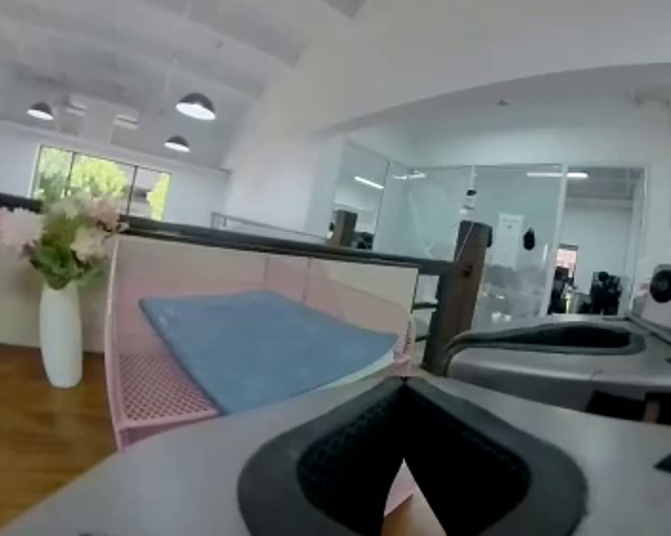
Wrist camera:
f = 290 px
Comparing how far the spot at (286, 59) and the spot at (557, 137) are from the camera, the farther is the spot at (286, 59).
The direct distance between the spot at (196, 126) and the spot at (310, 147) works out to 3.5m.
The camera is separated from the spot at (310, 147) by 3.6m.
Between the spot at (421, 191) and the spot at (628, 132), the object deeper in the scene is the spot at (421, 191).
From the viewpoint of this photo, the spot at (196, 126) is 5.6m away.
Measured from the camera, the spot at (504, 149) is 3.0m away.
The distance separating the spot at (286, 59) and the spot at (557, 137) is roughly 3.9m.
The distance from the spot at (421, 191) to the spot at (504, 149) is 1.5m.
